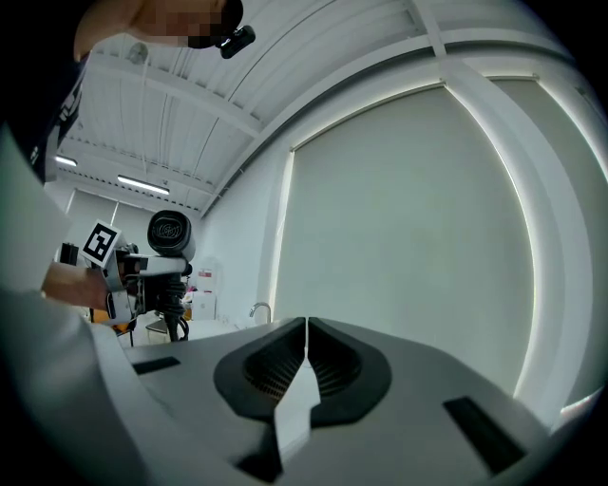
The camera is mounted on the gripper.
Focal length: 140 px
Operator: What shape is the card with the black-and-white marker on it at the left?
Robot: square
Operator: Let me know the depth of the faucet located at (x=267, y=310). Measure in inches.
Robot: 31.5
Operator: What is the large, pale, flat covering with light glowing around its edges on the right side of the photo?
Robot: a window blind
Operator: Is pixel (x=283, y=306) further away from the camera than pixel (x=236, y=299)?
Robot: No
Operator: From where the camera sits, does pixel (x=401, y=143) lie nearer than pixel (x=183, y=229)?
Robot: No
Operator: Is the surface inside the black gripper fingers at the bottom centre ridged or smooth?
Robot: ridged
